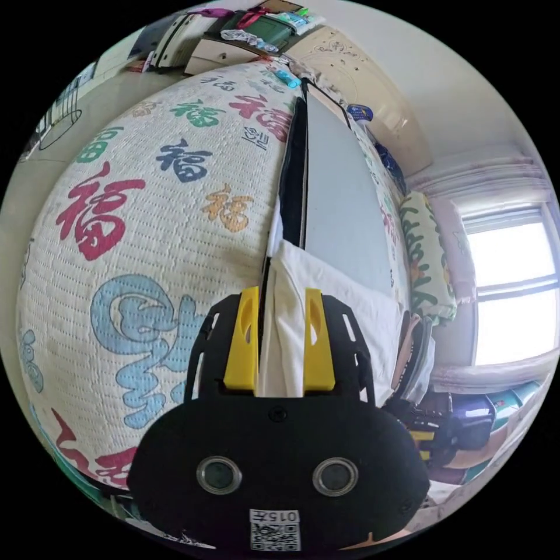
> How far away from the viewer does the spot at x=419, y=263 sit (centimeters)? A rough figure will do.
80
> Estimate how far from the lens the spot at x=233, y=185 is. (in centimeters) A rough figure will do.
20
> Say whether the spot at x=384, y=188 sits closer to the lens than the spot at x=179, y=345 does.
no
> Which has the larger depth value, the spot at x=139, y=260 or the spot at x=221, y=417?
spot at x=139, y=260
> In three-dimensional space, how far apart are the spot at x=179, y=345 and the spot at x=384, y=188 (centimeters)? A rough figure will do.
116
